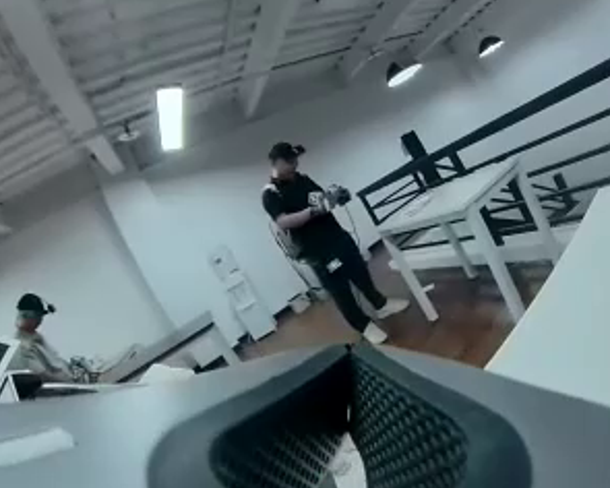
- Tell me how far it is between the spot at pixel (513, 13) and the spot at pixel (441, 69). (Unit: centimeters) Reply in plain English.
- The segment joining the spot at pixel (513, 13) and the spot at pixel (441, 69) has a length of 167.6 centimeters.
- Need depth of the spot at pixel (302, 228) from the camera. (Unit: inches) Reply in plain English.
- The spot at pixel (302, 228) appears at a camera distance of 80.1 inches.
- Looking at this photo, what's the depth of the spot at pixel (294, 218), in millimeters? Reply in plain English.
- The spot at pixel (294, 218) is at a depth of 1926 millimeters.
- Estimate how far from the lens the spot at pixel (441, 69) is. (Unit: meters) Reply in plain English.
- The spot at pixel (441, 69) has a depth from the camera of 4.886 meters.
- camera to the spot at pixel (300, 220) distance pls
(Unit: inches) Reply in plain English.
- The z-distance from the camera to the spot at pixel (300, 220) is 75.6 inches.
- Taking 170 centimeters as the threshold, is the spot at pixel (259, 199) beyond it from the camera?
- yes
